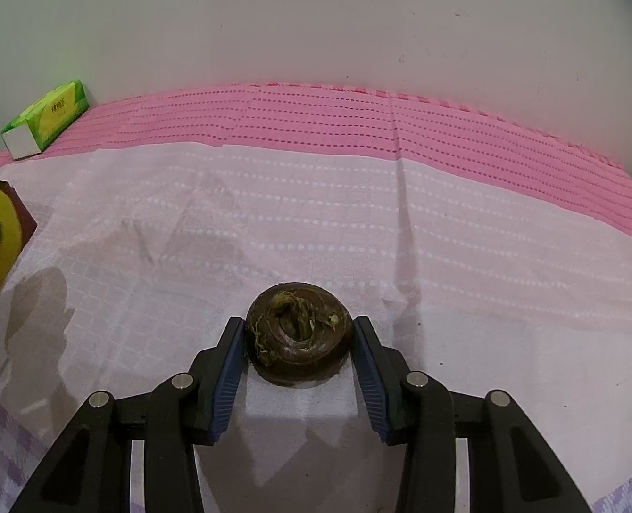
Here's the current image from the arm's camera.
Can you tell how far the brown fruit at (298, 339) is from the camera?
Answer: 4.0 inches
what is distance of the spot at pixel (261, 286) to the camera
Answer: 5.5 inches
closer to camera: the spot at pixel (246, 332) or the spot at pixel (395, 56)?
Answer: the spot at pixel (246, 332)
